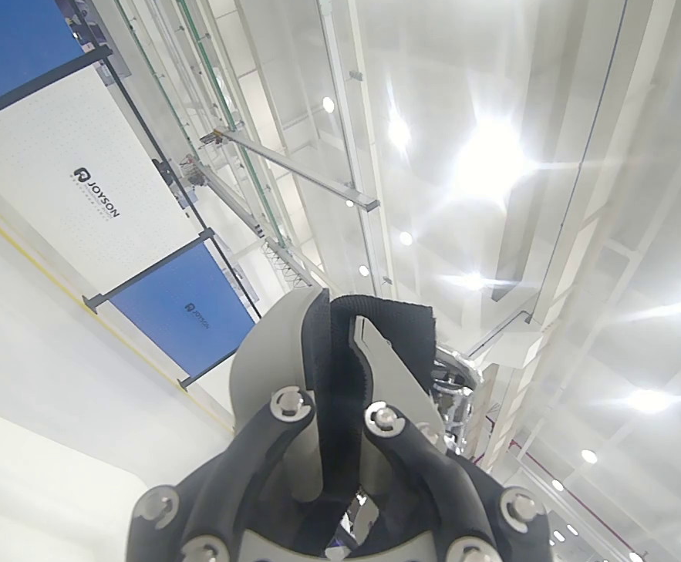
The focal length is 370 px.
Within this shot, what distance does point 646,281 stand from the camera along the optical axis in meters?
3.884

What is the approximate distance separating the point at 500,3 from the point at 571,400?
5437mm

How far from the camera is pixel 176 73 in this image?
6674 mm

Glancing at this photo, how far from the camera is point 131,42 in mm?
6120

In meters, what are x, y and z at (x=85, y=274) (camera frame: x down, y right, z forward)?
(-0.054, -2.007, 2.866)

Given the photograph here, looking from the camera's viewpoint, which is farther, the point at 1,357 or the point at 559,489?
the point at 559,489

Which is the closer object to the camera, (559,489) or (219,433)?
(219,433)

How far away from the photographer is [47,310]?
2.334 m

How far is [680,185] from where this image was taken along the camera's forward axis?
3252 millimetres

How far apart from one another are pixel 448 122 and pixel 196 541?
15.615 feet

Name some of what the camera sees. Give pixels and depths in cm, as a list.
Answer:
- small blue panel (194, 313): 344.8 cm
- white panel (96, 187): 266.3 cm

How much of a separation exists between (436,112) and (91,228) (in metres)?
3.665

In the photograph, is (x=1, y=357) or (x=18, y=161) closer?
(x=1, y=357)

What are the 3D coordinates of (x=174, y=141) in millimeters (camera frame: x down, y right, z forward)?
(-2631, -3136, 7183)

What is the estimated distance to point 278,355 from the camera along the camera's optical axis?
0.382 feet

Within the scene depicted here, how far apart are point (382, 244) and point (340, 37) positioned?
2.684 m

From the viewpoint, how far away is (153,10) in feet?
19.873

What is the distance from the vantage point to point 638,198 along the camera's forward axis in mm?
3608
